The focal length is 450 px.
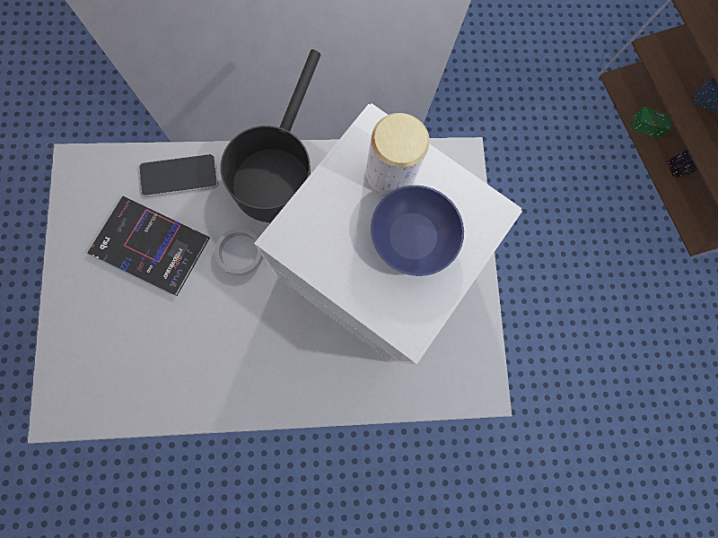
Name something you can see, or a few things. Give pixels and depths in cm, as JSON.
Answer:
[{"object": "phone", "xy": [178, 175], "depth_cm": 93.8}, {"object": "book", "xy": [149, 246], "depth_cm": 90.1}, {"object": "bowl", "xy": [417, 230], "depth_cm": 65.5}]

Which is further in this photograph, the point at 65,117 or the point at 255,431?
the point at 65,117

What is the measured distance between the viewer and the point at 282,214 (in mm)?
652

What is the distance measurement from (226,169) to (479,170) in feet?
1.749

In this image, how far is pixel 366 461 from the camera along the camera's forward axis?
1.563 m

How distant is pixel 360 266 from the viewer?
0.644 meters

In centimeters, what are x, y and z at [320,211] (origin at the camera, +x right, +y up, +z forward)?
(-5.5, 8.4, 65.7)

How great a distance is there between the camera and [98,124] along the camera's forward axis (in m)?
1.743

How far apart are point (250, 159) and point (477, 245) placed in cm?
53.9

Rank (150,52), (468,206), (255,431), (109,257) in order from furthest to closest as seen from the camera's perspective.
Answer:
(255,431), (150,52), (109,257), (468,206)

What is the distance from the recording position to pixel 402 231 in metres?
0.654

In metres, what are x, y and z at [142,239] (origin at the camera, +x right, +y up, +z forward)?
(-0.432, 0.058, 0.903)

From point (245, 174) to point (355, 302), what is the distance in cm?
46.5

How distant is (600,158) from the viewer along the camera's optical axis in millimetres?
1838

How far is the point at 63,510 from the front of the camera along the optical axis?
1480 millimetres

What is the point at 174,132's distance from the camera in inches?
64.06

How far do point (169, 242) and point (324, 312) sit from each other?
34.0cm

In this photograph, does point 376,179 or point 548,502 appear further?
point 548,502
